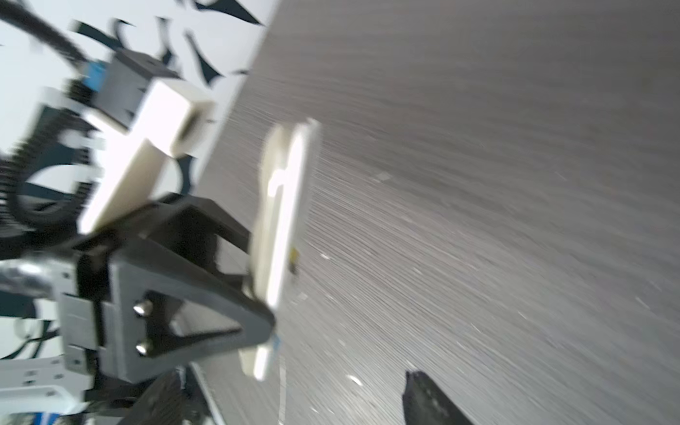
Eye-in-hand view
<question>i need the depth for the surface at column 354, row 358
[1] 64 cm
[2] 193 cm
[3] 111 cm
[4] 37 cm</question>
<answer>[4]</answer>
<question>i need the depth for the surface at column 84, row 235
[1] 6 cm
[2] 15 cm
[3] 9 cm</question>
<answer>[2]</answer>
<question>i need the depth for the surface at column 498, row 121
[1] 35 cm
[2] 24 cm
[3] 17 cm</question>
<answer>[1]</answer>
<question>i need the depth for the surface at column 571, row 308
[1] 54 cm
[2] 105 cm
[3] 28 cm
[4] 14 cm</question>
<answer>[3]</answer>
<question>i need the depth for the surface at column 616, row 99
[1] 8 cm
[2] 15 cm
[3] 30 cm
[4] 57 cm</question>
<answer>[3]</answer>
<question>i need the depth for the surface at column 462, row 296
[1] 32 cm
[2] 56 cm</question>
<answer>[1]</answer>
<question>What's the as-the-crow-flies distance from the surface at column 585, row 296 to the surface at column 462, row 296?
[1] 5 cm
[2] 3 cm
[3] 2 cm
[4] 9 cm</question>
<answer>[4]</answer>
